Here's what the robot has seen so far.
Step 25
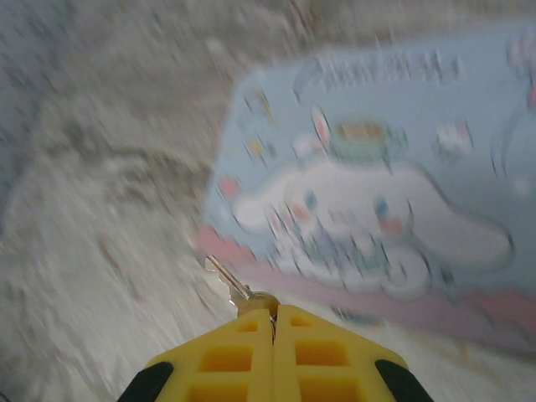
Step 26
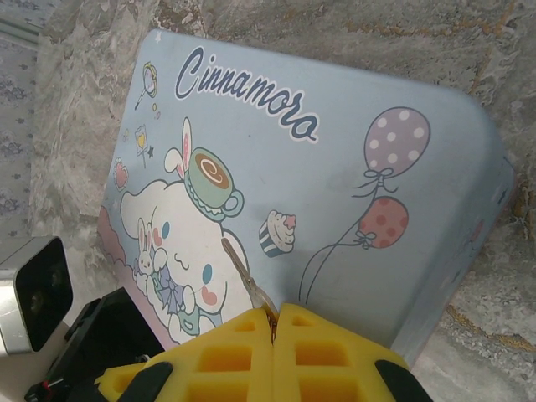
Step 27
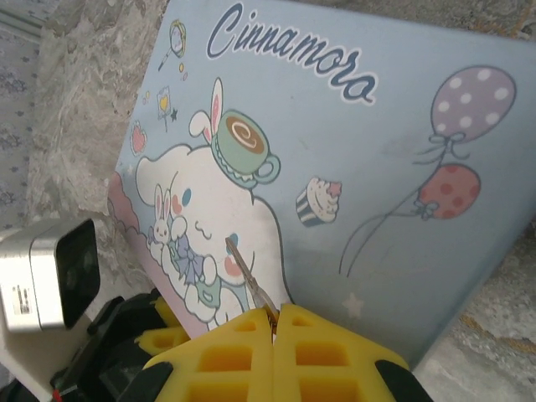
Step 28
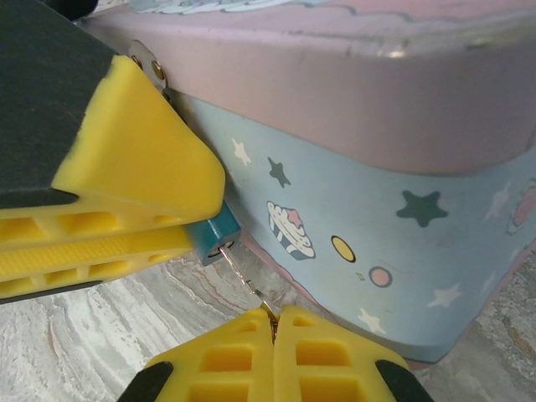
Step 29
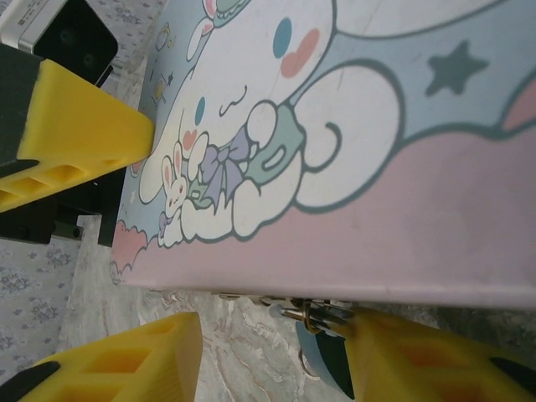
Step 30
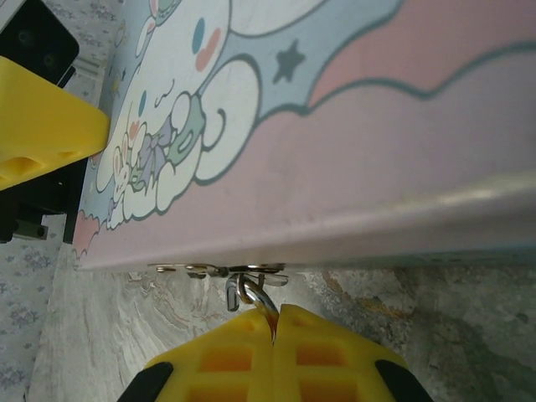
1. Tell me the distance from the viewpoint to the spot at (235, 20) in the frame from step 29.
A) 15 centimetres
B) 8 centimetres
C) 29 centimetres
B
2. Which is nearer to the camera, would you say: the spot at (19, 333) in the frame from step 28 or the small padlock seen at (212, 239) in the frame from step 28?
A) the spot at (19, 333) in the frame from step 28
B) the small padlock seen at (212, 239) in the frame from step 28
B
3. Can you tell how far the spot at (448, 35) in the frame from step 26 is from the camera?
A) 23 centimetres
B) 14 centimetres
B
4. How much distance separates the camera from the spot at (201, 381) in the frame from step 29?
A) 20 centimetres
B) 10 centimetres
A
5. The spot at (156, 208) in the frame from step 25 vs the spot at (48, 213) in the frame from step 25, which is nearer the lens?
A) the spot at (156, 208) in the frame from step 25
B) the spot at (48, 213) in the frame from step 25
A
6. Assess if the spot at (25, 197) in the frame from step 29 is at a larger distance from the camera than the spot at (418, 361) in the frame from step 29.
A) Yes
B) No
A
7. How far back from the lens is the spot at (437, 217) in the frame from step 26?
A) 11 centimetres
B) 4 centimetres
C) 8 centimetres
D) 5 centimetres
C
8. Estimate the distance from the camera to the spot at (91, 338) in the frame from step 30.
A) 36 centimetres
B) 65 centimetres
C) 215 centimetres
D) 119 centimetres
A
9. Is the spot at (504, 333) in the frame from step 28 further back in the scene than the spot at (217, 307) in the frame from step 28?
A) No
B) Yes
A
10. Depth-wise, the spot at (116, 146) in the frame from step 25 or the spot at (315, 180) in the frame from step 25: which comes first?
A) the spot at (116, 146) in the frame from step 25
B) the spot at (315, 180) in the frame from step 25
B
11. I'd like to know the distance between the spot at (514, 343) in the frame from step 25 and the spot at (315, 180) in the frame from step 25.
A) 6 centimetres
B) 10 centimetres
B
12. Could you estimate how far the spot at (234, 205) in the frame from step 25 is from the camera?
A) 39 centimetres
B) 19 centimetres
B
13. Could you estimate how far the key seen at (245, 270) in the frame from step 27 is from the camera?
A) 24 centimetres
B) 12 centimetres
B
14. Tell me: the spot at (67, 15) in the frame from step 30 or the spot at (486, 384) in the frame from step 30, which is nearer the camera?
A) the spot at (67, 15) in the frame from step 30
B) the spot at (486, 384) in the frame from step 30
B
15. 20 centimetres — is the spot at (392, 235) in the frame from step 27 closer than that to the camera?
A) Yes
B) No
A
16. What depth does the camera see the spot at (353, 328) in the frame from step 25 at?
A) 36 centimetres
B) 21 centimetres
B
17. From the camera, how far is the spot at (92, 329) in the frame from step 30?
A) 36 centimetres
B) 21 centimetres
A
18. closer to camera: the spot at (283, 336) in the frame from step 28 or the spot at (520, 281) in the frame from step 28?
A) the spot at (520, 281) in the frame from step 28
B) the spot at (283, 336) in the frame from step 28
B
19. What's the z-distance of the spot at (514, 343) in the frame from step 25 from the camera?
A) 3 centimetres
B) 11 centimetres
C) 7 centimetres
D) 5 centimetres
B
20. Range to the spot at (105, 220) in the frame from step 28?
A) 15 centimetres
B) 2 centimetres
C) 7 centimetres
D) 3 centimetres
C
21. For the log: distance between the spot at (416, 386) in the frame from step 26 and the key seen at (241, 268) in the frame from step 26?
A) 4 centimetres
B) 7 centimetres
B
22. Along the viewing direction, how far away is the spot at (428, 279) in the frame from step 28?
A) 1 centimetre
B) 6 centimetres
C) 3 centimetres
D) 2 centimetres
B
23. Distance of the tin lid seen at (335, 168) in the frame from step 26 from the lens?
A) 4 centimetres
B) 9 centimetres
B
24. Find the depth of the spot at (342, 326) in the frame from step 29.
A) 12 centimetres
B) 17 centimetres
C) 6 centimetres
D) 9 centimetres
D
